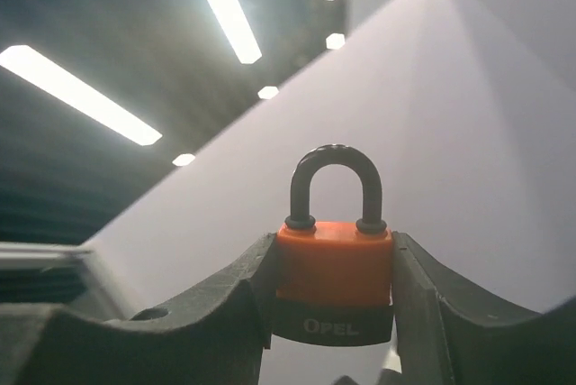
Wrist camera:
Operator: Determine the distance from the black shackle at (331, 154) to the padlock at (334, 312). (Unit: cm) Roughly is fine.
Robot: 5
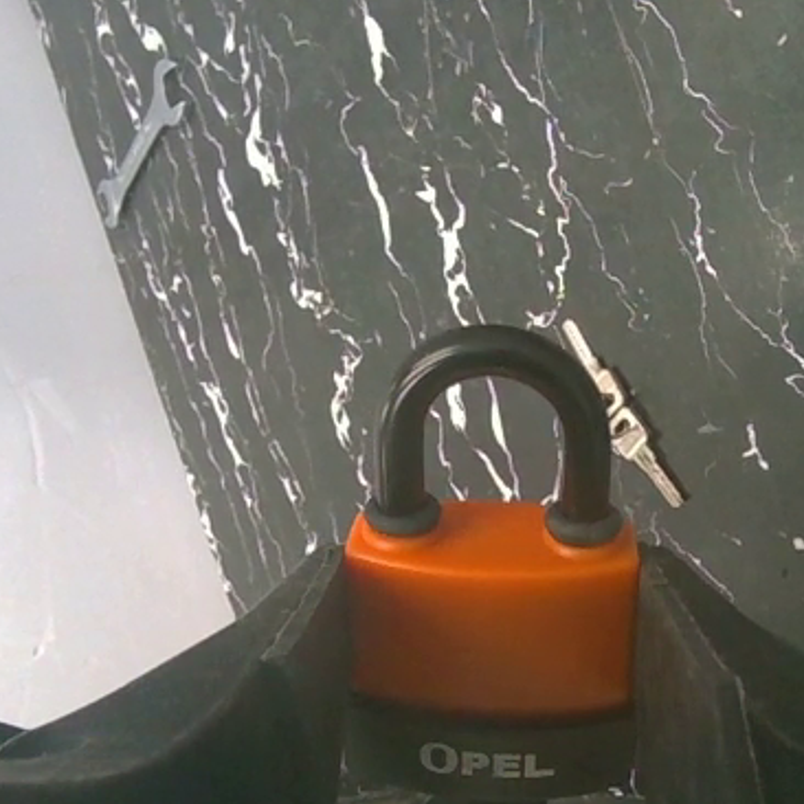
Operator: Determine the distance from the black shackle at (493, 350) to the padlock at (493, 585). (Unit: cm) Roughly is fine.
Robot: 3
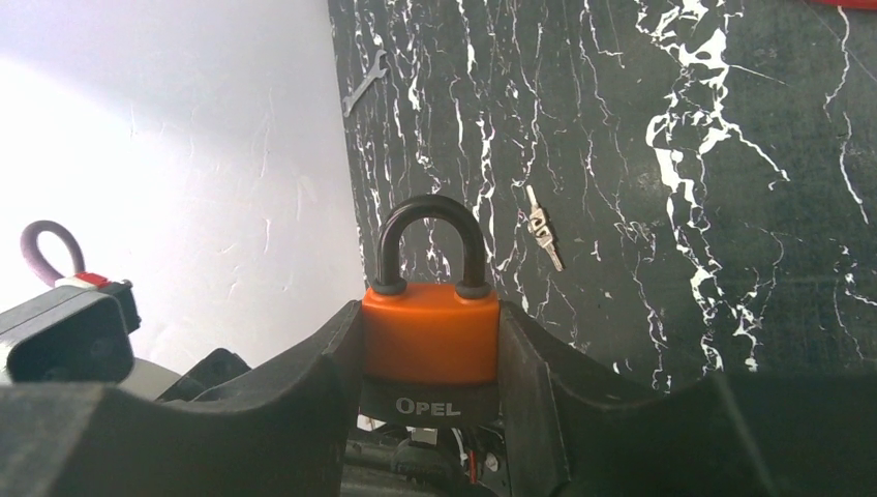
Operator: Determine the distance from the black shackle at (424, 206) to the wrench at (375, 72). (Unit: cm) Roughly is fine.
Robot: 58
